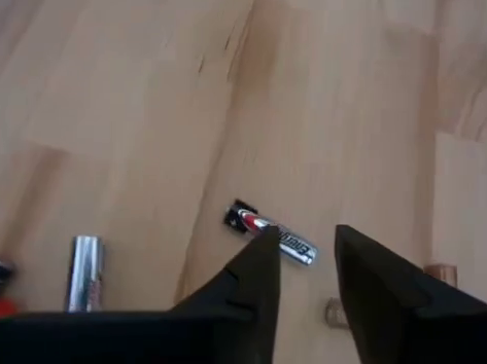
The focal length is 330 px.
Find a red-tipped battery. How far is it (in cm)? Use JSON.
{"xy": [244, 219], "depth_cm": 16.7}
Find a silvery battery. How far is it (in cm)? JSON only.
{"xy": [83, 292], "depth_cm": 13.9}
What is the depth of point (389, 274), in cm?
7.1
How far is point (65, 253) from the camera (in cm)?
15.2
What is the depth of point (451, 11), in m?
0.27
